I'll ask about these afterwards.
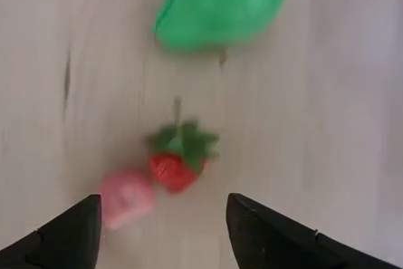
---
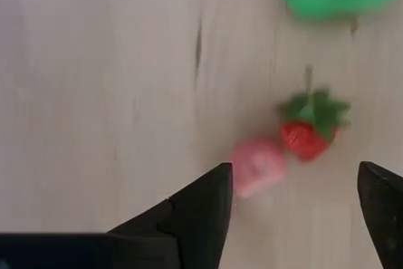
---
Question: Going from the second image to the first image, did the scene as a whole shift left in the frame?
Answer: Yes

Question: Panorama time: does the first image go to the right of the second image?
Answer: Yes

